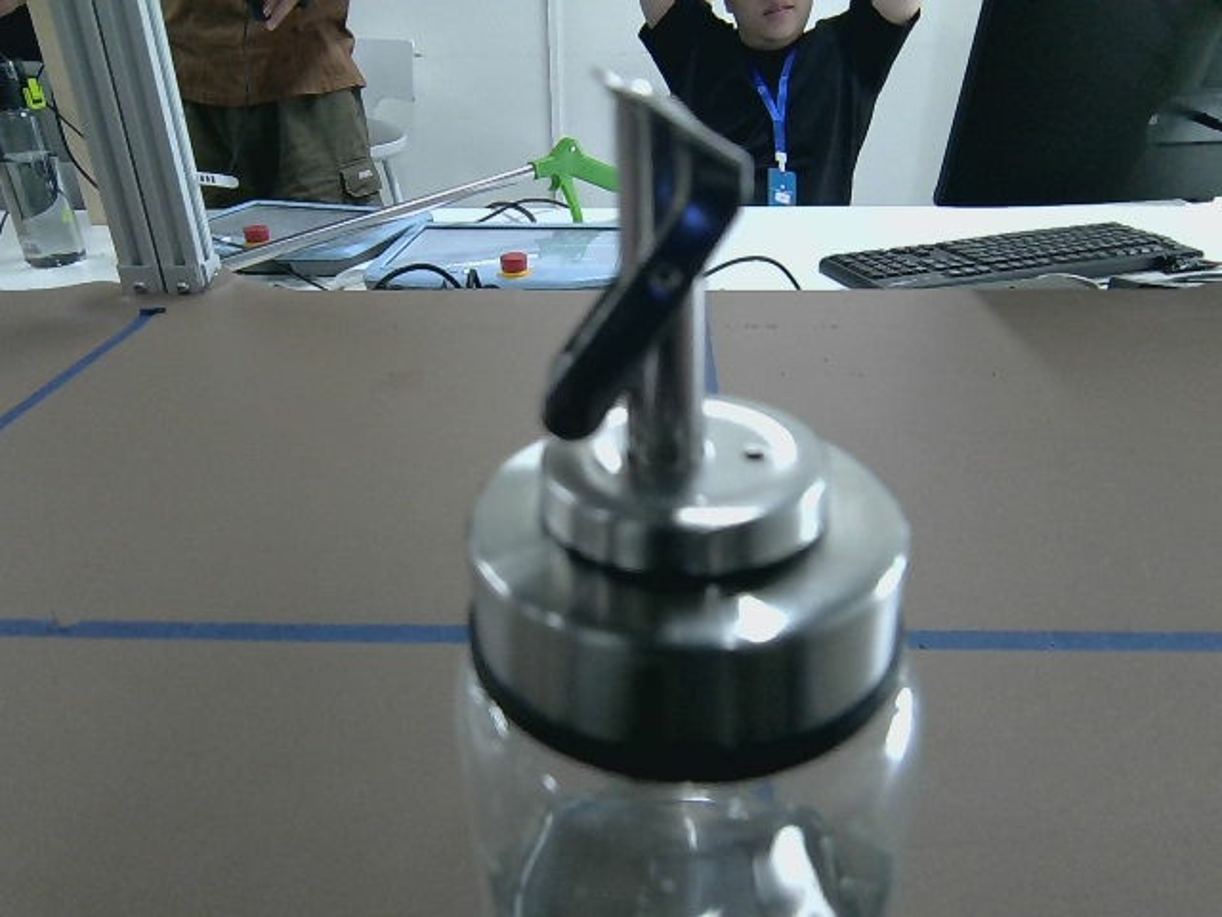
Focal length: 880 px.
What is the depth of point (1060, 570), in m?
0.365
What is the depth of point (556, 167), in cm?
114.9
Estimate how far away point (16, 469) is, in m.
0.446
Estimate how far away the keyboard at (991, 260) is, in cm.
108.8
